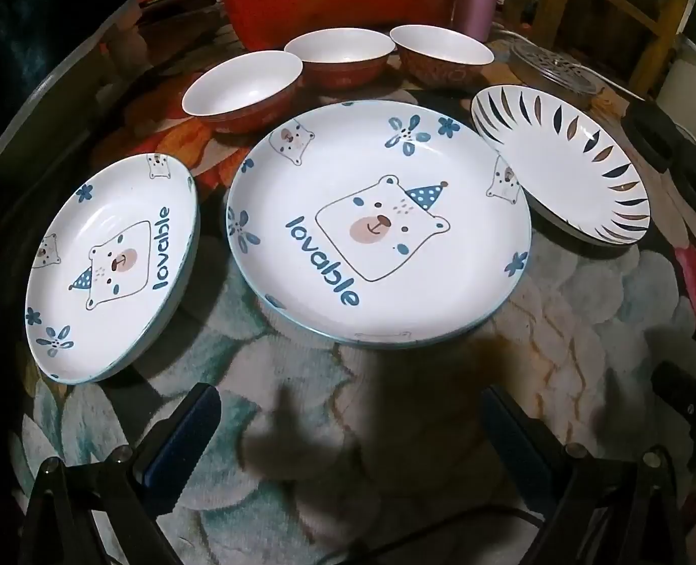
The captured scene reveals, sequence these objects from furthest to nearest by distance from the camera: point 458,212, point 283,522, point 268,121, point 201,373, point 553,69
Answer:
point 553,69
point 268,121
point 458,212
point 201,373
point 283,522

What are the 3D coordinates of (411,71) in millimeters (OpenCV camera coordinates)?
(65, -222, 266)

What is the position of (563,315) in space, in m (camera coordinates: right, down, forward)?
(0.149, 0.021, 0.177)

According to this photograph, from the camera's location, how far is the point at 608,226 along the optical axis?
0.20 meters

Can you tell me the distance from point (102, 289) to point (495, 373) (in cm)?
28.1

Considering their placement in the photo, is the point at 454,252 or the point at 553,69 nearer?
the point at 454,252

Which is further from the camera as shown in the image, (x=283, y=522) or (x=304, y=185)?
(x=304, y=185)

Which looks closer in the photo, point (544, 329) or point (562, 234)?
point (544, 329)

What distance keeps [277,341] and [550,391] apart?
173 millimetres

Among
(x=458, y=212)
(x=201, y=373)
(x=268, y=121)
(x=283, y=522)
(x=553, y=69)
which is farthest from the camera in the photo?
(x=553, y=69)

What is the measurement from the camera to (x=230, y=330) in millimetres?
178

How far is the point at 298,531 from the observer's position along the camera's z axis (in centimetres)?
12.8

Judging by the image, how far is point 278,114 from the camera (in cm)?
23.1

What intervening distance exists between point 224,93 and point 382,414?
305mm

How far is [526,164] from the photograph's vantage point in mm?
231

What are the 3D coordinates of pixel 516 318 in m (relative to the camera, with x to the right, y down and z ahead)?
(0.108, 0.022, 0.178)

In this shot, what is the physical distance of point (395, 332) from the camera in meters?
0.16

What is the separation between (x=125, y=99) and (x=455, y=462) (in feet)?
1.86

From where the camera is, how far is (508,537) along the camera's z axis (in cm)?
11.9

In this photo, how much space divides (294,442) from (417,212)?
161 millimetres

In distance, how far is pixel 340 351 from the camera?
173 millimetres

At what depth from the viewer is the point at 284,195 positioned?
0.20 m

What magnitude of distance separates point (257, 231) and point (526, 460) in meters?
0.18
